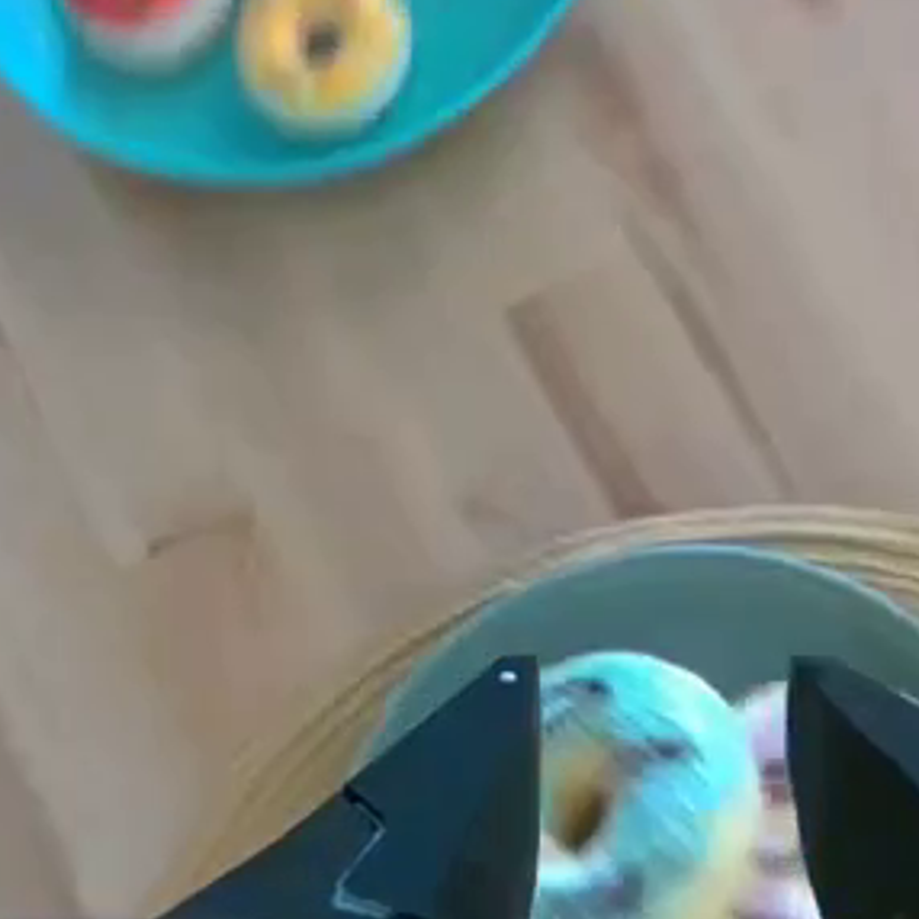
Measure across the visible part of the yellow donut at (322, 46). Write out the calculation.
Actual size ≈ 4.7 cm
Edge pixels: (239, 48), (409, 48)
Size in the image = 409 − 239 = 170 px
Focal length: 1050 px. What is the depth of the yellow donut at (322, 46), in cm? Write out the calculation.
Distance from the camera = focal length × actual size ÷ size in the image = 1050 × 4.7 ÷ 170 = 29.0 cm
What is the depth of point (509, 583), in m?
0.28
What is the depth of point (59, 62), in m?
0.30
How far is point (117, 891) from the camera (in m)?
0.28
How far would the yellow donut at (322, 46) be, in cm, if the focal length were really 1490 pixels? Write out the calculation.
Distance from the camera = focal length × actual size ÷ size in the image = 1490 × 4.7 ÷ 170 = 41.2 cm
